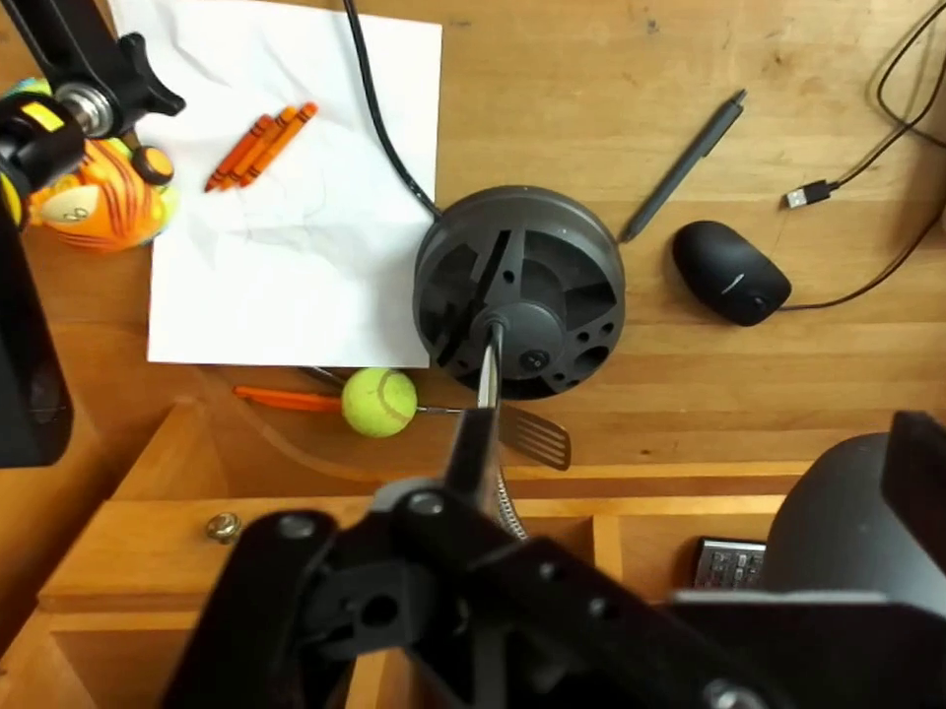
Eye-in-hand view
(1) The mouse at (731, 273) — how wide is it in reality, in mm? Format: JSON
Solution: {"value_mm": 59}
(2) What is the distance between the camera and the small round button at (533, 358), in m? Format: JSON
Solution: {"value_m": 0.53}
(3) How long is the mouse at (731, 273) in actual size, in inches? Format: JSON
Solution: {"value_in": 4}
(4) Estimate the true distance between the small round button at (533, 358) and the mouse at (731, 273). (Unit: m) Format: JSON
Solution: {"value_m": 0.17}
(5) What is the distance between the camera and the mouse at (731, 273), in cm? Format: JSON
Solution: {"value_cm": 56}
